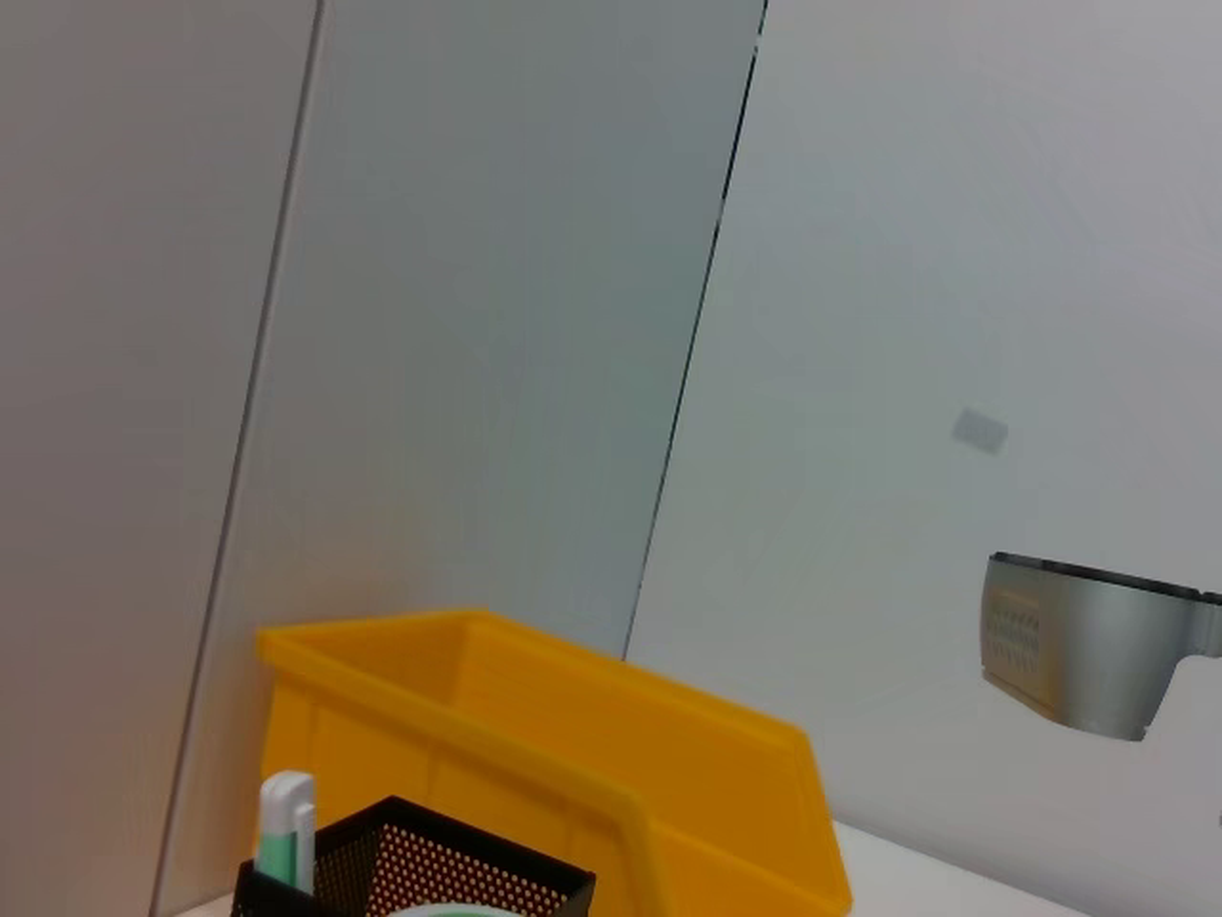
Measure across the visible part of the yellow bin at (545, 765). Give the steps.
Actual size ≈ 24.1 cm
Edge pixels: (275, 674), (841, 866)
Size in the image = √((841 − 275)² + (866 − 674)²) = 598 px
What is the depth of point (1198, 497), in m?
0.680
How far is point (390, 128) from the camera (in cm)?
48.4
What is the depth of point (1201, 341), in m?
0.678
